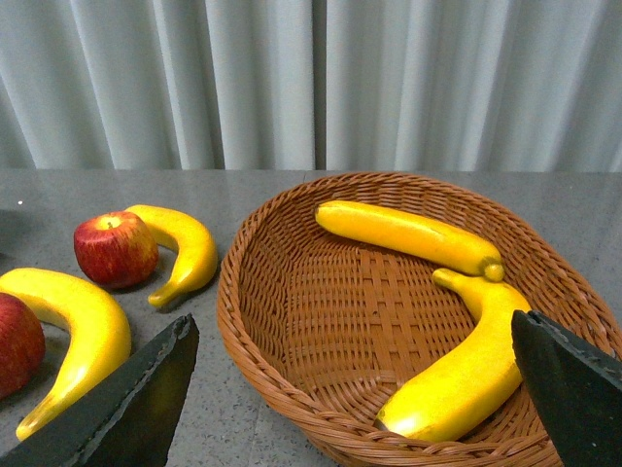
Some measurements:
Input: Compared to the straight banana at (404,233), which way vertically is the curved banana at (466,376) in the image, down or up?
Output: down
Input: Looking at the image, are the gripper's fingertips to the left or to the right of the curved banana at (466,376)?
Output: left
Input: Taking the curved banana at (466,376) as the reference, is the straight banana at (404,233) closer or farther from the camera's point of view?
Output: farther
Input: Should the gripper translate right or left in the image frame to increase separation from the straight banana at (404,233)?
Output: left
